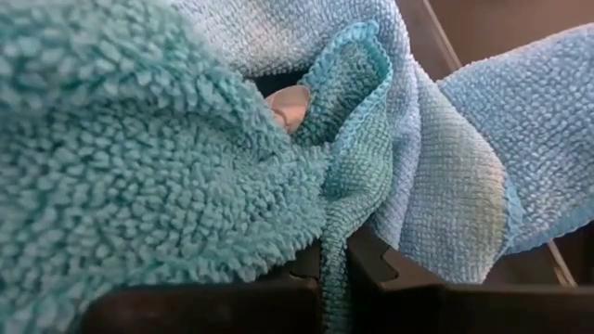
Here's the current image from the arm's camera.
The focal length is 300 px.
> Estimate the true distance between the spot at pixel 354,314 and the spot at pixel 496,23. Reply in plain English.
Straight-line distance, the spot at pixel 354,314 to the spot at pixel 496,23: 21.9 cm.
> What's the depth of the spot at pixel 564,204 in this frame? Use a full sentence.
The camera is separated from the spot at pixel 564,204 by 11.7 cm.
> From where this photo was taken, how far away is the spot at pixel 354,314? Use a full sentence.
Seen from the camera, the spot at pixel 354,314 lies at a depth of 7.2 cm.
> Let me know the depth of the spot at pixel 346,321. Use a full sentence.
The distance from the camera to the spot at pixel 346,321 comes out to 7.5 cm.
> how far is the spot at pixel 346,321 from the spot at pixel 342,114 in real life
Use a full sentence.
The actual distance between the spot at pixel 342,114 and the spot at pixel 346,321 is close to 6.2 cm.
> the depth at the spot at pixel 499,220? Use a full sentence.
The spot at pixel 499,220 lies at roughly 10.8 cm from the camera.
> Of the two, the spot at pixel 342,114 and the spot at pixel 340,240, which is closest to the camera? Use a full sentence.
Measured from the camera, the closer of the spot at pixel 342,114 and the spot at pixel 340,240 is the spot at pixel 340,240.
